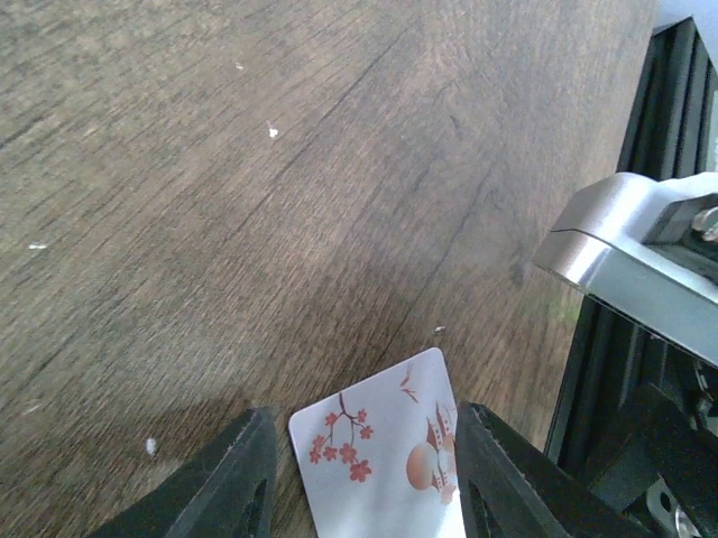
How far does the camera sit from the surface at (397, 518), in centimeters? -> 11.8 centimetres
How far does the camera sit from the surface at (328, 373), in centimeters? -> 11.2 centimetres
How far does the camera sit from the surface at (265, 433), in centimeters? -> 9.1 centimetres
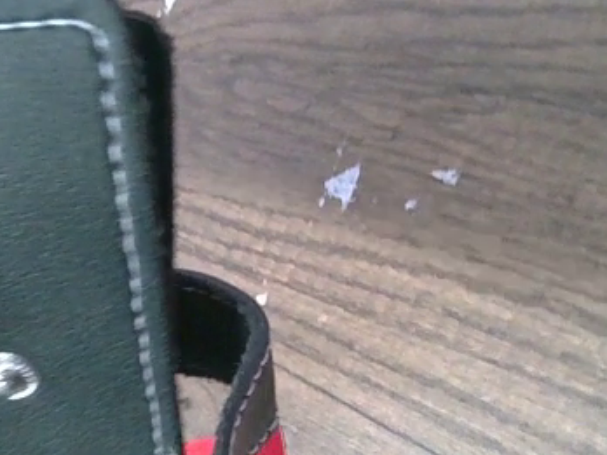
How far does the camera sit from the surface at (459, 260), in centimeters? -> 24.9 centimetres
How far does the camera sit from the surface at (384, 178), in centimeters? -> 27.2 centimetres
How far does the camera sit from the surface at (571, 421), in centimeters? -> 21.9 centimetres
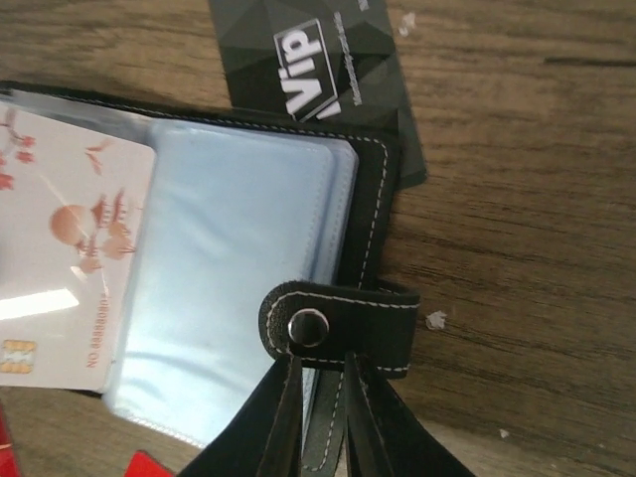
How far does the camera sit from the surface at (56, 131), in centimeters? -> 11.0 centimetres
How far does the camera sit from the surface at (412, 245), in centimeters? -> 11.2 centimetres
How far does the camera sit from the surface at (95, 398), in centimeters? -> 14.2 centimetres
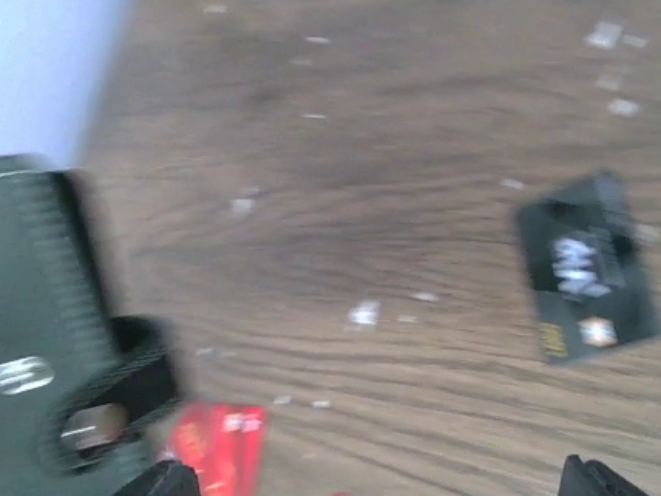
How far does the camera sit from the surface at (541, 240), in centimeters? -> 28.9 centimetres
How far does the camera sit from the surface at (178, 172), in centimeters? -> 55.5 centimetres
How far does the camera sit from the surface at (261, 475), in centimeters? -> 36.5 centimetres
